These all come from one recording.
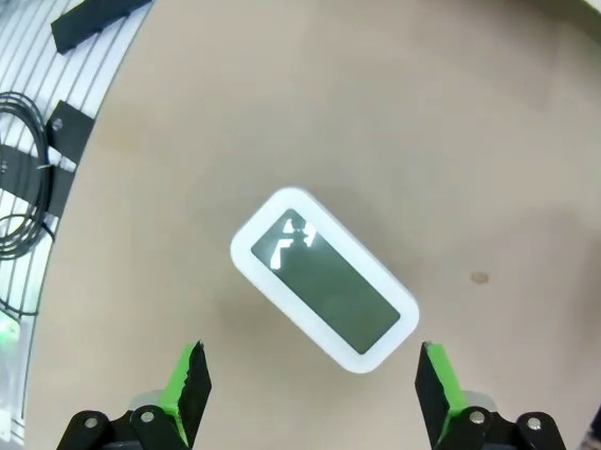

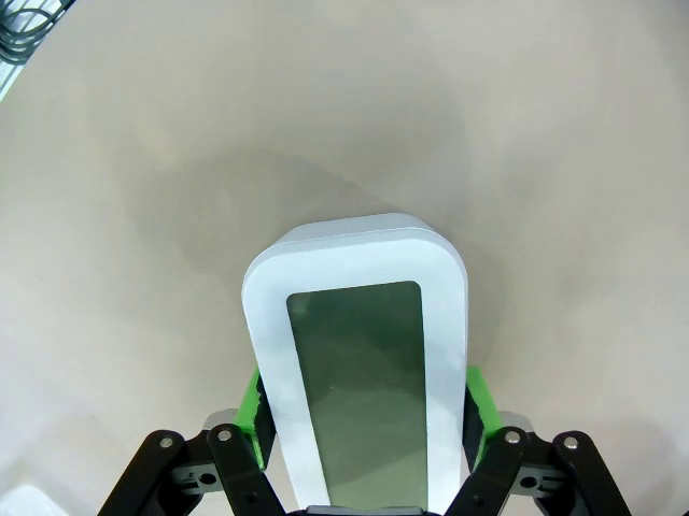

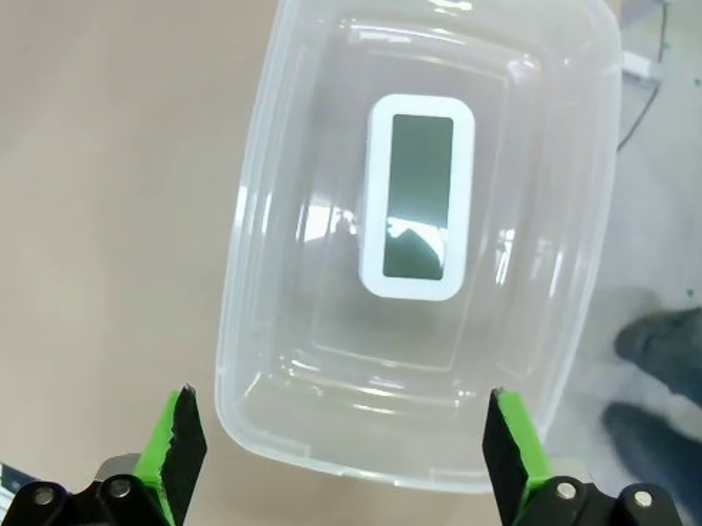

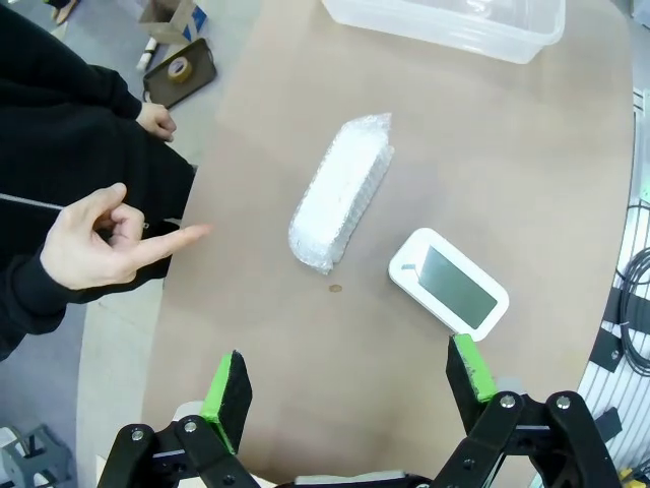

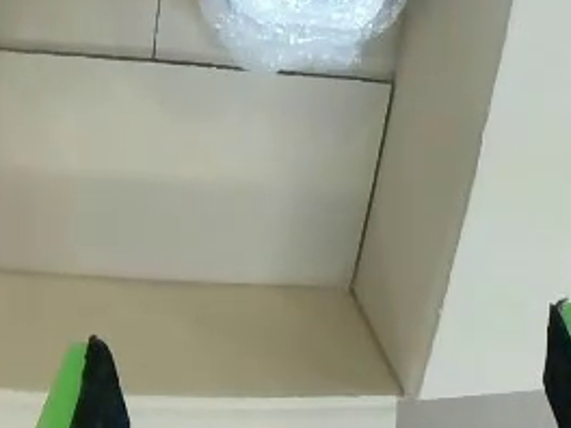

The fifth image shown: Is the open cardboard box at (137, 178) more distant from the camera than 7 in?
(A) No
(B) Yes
(B) Yes
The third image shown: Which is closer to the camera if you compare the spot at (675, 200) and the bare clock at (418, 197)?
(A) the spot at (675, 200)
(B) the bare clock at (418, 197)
(B) the bare clock at (418, 197)
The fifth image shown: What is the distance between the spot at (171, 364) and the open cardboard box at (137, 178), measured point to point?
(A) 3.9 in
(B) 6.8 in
(A) 3.9 in
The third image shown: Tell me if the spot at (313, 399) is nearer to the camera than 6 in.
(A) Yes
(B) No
(B) No
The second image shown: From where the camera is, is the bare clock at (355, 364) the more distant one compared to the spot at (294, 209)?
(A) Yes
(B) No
(B) No
